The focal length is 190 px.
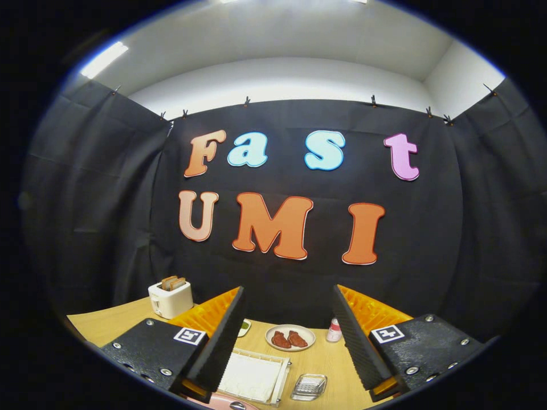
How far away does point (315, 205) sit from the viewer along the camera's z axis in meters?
0.755

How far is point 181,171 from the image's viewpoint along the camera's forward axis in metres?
1.007

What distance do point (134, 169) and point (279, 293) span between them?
114.5 cm

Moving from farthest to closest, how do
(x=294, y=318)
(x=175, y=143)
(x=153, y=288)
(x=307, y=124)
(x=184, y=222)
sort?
(x=175, y=143)
(x=184, y=222)
(x=307, y=124)
(x=294, y=318)
(x=153, y=288)

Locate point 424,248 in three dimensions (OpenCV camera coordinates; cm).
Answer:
(64.6, 21.0, 58.6)

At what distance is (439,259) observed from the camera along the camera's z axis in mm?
549

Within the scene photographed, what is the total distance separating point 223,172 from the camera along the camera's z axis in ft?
2.999

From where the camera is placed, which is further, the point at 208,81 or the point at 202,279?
the point at 208,81

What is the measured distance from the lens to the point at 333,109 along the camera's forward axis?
2.662 feet

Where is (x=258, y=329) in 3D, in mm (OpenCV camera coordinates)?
(-76, 582, 597)

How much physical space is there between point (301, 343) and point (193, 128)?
4.661 feet

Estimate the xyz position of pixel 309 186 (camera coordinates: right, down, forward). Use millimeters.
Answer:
(152, -91, 777)

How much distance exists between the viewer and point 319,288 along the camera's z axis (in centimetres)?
69.4

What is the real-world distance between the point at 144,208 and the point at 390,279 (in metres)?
1.382

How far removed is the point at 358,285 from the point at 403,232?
317mm

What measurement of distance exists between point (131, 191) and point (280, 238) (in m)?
0.937

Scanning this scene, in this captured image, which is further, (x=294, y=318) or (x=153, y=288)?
(x=294, y=318)

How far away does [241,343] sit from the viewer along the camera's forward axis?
0.488 meters

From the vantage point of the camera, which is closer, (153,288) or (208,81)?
(153,288)

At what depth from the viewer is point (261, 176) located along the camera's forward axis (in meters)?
0.849

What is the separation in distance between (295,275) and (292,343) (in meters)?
0.339

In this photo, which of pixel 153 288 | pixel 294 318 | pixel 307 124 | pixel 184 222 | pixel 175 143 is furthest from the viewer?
pixel 175 143

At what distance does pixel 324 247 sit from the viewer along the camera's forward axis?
2.354 ft
